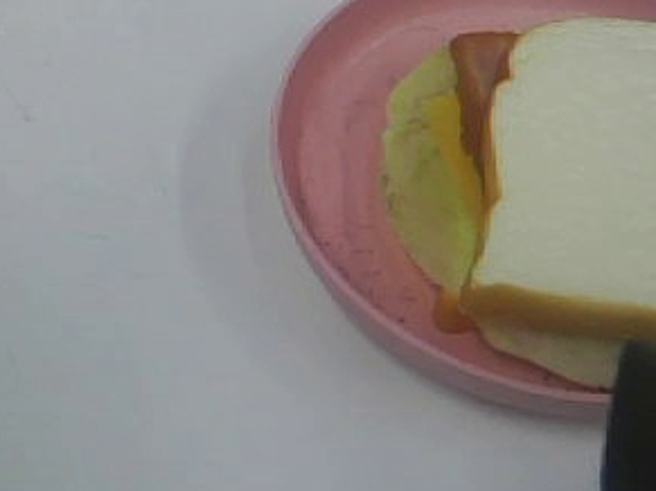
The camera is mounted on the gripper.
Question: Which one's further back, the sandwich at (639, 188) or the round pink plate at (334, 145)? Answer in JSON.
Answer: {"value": "round pink plate"}

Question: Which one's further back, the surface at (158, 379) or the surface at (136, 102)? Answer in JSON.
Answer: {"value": "surface at (136, 102)"}

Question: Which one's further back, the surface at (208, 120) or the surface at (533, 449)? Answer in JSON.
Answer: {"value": "surface at (208, 120)"}

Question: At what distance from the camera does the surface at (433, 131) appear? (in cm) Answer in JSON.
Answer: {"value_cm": 41.7}

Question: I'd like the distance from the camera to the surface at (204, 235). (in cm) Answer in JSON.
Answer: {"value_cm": 42.6}

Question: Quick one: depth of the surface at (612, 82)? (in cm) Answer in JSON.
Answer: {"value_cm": 40.6}

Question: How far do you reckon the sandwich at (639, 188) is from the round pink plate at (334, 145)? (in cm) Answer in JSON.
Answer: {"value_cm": 11.9}

